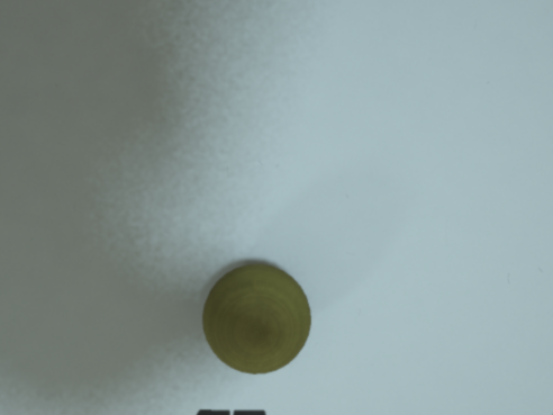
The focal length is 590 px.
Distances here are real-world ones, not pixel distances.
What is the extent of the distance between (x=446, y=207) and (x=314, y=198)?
88 millimetres

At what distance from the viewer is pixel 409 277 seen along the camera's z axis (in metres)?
0.398

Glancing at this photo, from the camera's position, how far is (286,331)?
13.19 inches

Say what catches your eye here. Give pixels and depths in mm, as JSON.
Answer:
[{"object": "ball", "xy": [256, 318], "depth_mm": 330}]

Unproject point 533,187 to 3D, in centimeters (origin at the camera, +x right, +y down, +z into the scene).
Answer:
(17.0, -1.3, 39.5)

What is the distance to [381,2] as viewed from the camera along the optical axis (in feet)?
1.260

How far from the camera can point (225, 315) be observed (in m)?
0.336

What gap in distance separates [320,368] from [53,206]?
20.8 cm

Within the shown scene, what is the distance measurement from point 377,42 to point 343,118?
5.3 cm

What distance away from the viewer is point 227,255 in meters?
0.394

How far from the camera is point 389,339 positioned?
401mm

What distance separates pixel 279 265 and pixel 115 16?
0.629 ft

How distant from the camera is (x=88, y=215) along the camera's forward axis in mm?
390

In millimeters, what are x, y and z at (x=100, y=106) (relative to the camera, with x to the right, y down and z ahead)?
(-113, -65, 385)

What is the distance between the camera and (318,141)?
1.278 ft
